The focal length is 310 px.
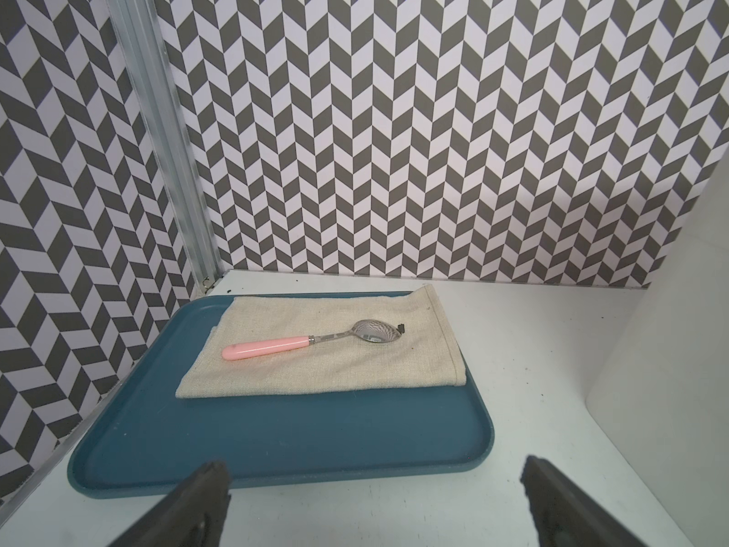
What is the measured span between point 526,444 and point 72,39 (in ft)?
1.756

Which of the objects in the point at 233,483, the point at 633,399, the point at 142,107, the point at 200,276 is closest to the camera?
the point at 233,483

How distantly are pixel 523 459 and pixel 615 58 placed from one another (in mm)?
436

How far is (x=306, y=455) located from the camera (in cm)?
22.7

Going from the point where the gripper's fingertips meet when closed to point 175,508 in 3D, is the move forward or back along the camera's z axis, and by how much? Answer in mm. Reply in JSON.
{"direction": "back", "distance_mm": 26}

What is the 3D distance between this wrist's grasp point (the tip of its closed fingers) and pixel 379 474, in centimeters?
14.7

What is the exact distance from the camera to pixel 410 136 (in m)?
0.426

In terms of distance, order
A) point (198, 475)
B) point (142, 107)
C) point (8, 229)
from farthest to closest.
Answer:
point (142, 107) → point (8, 229) → point (198, 475)

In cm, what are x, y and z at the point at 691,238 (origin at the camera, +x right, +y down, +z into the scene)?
(19.9, -2.1, 19.1)

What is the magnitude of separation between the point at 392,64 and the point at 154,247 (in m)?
0.379

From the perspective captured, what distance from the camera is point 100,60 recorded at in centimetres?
33.1

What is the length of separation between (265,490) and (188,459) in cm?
6.7

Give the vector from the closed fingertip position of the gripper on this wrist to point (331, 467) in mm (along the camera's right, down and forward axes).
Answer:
(-23, 80, 128)

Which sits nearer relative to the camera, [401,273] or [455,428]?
[455,428]

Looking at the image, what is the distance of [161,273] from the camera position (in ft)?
1.372

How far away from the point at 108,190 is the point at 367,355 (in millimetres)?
331

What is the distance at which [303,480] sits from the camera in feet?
0.685

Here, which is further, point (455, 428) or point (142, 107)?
point (142, 107)

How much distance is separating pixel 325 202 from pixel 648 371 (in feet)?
1.304

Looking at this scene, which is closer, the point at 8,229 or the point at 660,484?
the point at 660,484

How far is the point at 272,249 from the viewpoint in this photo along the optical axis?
19.79 inches

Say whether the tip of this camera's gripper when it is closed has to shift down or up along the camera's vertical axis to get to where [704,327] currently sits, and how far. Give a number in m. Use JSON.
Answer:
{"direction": "up", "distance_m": 0.026}

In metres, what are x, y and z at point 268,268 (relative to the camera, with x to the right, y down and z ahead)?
(-0.161, -0.006, 0.513)

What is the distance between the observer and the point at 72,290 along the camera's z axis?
0.978 ft

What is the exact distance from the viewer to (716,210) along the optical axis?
0.179 m

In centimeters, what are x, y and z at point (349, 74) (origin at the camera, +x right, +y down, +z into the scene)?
(-1.8, -23.2, 39.6)

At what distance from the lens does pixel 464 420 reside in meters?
0.256
